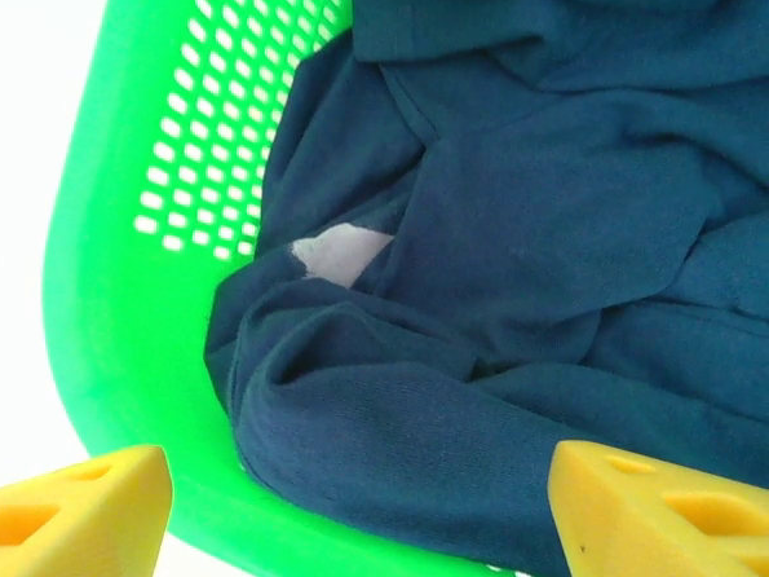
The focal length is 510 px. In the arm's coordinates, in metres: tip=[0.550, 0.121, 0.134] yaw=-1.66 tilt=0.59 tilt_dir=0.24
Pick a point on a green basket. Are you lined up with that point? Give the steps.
Green basket: pixel (110, 303)
Spot straight below the gripper: (378, 442)
Offset right in the image ≈ -0.073 m
Offset up in the image ≈ 0.034 m
Image right, in the arm's axes = (cos(yaw), sin(yaw)) = (cos(-1.66), sin(-1.66)) = (-0.089, -0.996)
Image up, in the arm's axes = (-sin(yaw), cos(yaw)) = (0.996, -0.089)
Move = offset right × image right + offset up × image up = -0.073 × (-0.089, -0.996) + 0.034 × (0.996, -0.089) = (0.040, 0.070) m
Goal = tip + move = (0.550, 0.121) + (0.040, 0.070) = (0.590, 0.191) m
Distance to move = √(0.040² + 0.070²) = 0.081 m
Lined up (within 0.02 m)? 0.081 ≥ 0.02, so no
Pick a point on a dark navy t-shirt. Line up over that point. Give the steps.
Dark navy t-shirt: pixel (511, 225)
Spot straight below the gripper: (378, 442)
Offset right in the image ≈ 0.036 m
Offset up in the image ≈ 0.057 m
Image right, in the arm's axes = (cos(yaw), sin(yaw)) = (cos(-1.66), sin(-1.66)) = (-0.089, -0.996)
Image up, in the arm's axes = (-sin(yaw), cos(yaw)) = (0.996, -0.089)
Move = offset right × image right + offset up × image up = 0.036 × (-0.089, -0.996) + 0.057 × (0.996, -0.089) = (0.054, -0.041) m
Goal = tip + move = (0.550, 0.121) + (0.054, -0.041) = (0.604, 0.080) m
Distance to move = √(0.054² + (-0.041)²) = 0.068 m
Lined up before moving (within 0.02 m)? 0.068 ≥ 0.02, so no
